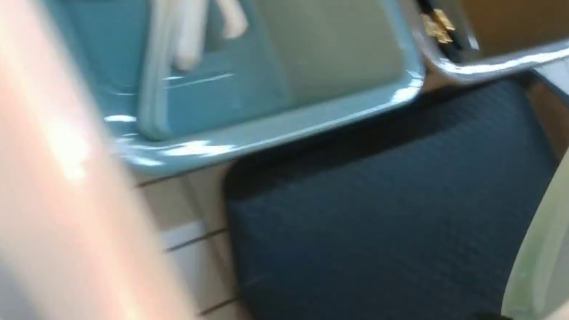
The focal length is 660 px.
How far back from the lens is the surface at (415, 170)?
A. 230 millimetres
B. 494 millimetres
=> B
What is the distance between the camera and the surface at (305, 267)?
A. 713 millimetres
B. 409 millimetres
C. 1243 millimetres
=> B
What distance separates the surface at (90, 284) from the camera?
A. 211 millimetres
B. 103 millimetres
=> A
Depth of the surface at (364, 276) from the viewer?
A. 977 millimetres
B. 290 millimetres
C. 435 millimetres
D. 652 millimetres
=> C
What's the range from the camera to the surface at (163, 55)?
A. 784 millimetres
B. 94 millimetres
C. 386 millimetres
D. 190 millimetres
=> C
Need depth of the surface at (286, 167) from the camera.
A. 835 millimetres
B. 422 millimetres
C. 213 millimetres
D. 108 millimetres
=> B
